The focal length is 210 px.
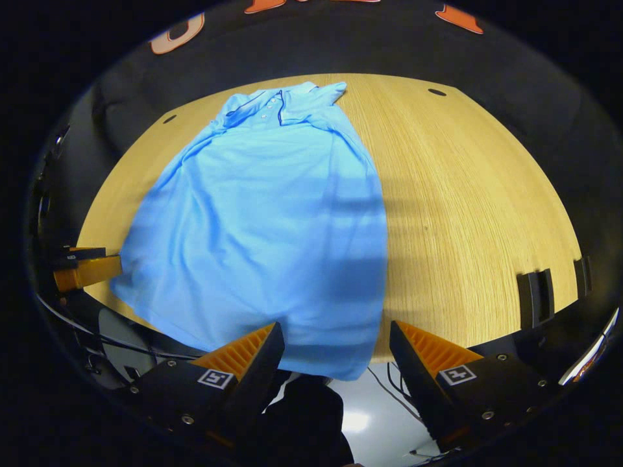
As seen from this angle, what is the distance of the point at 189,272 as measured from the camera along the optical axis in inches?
7.09

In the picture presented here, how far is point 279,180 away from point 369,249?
0.424 ft

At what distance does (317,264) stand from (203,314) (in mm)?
119

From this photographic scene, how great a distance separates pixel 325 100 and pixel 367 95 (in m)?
0.115

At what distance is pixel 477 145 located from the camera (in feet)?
0.749

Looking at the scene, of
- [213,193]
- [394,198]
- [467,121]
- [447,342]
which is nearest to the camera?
[447,342]

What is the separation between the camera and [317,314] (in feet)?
0.494

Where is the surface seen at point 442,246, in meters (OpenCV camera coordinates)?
(0.121, 0.013, 0.165)

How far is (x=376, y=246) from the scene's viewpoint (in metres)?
0.169

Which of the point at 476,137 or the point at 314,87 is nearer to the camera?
the point at 476,137

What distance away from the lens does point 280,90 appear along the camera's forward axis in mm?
350

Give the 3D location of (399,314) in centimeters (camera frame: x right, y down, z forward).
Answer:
(7.0, 7.4, 14.5)

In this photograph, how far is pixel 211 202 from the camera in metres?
0.218

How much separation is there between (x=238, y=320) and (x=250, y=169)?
0.192 metres

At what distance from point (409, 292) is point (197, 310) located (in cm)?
19.1

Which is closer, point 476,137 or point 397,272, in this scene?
point 397,272

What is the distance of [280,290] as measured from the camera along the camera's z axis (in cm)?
16.4

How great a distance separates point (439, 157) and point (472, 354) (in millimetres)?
256

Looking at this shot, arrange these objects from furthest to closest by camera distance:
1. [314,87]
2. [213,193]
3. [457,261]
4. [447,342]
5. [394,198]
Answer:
1. [314,87]
2. [213,193]
3. [394,198]
4. [457,261]
5. [447,342]

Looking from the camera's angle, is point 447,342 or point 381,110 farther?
point 381,110

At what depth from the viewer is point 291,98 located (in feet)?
1.134

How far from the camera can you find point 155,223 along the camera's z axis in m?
0.216

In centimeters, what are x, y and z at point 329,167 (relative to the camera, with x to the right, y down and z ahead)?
(2.0, -8.4, 22.1)
